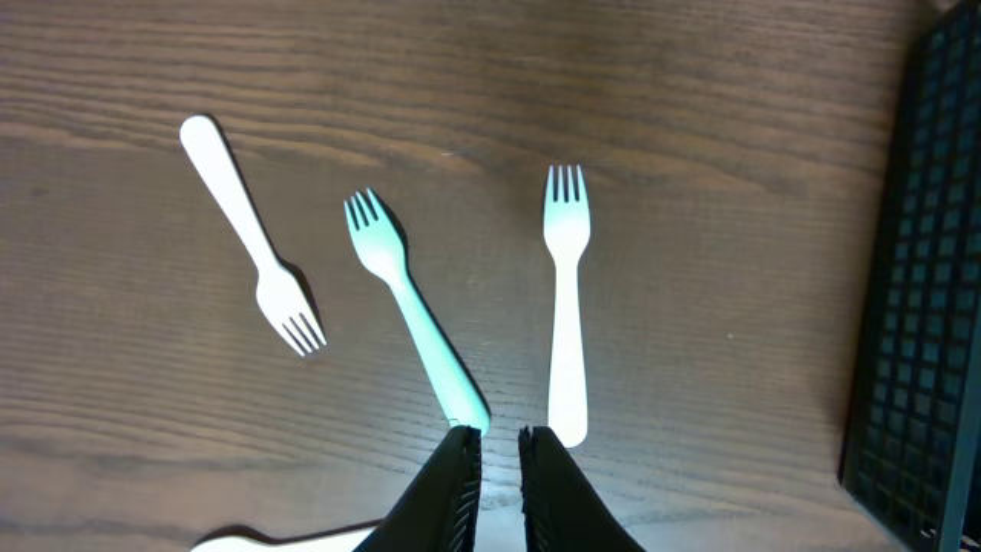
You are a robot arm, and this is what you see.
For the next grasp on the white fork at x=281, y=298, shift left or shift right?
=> left
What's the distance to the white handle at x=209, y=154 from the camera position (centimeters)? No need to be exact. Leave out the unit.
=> 30
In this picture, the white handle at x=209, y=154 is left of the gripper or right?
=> left
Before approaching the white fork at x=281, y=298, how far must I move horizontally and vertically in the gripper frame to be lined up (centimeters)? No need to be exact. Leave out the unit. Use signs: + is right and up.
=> (-12, -7)
